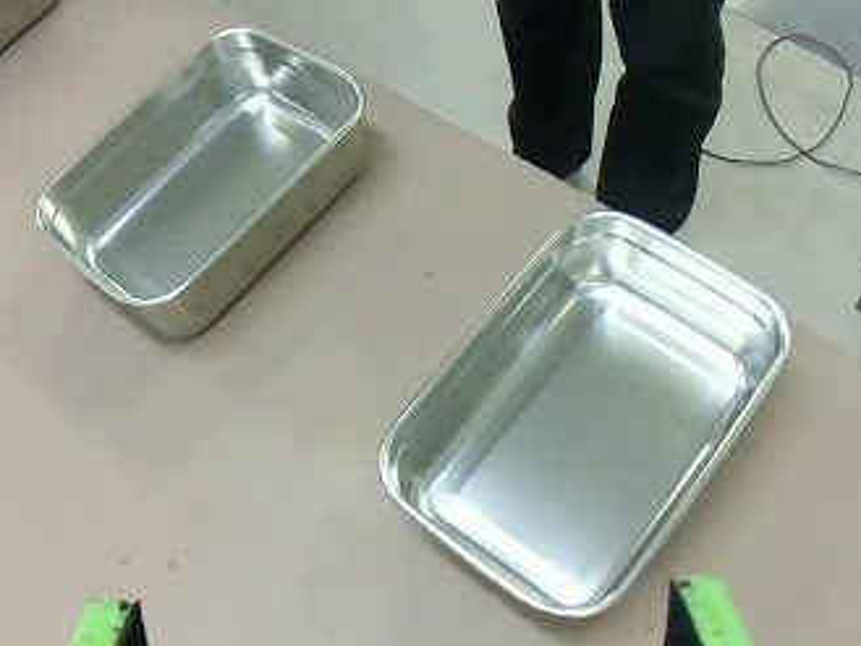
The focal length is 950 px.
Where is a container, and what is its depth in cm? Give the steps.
Location: (556, 451)
Endpoints: (474, 329), (701, 490)
Apparent span = sqrt((701 - 474)^2 + (490 - 329)^2) = 278 px
Actual span ≈ 13.0 cm
Depth = focal length * actual span / apparent span = 950 * 13.0 / 278 = 44.4 cm
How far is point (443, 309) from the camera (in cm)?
51.3
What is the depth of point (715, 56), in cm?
110.6
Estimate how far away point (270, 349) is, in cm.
52.4
